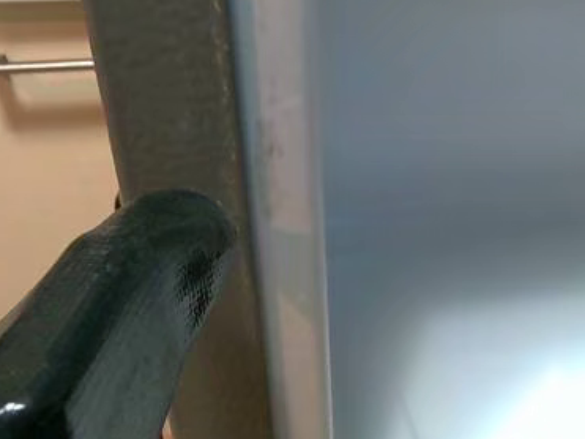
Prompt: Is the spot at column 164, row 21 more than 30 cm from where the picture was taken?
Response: Nope.

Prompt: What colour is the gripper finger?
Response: The gripper finger is black.

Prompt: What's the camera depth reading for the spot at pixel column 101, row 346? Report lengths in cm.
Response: About 6.5 cm.

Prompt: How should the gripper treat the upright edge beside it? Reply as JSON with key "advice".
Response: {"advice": "Move slowly and press only lightly, so the finger doesn't scrape or jam against the edge."}

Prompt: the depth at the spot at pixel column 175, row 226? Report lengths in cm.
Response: It's about 9.4 cm away.

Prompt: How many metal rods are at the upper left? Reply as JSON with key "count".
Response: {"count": 1}

